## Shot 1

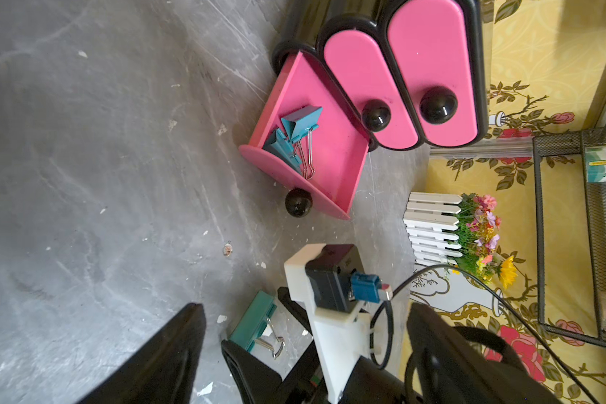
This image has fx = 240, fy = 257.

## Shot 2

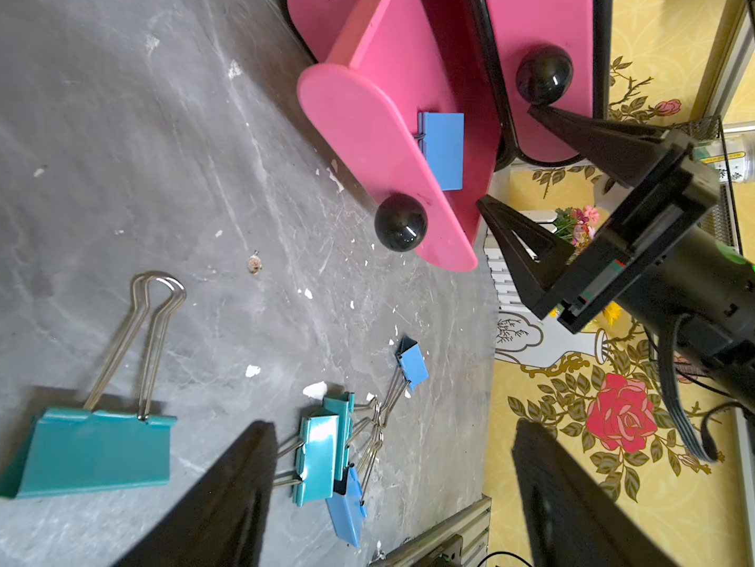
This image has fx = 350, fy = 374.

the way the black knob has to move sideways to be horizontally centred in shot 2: left.
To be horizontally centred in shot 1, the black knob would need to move left.
